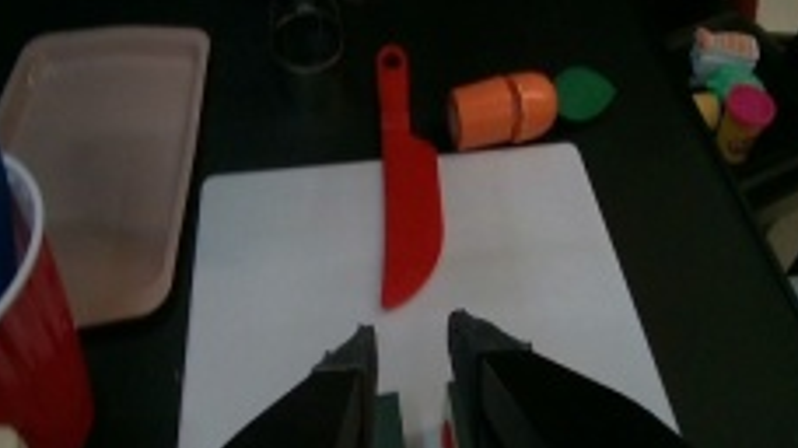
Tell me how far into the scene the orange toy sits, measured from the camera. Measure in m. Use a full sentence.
The estimated depth of the orange toy from the camera is 0.372 meters.
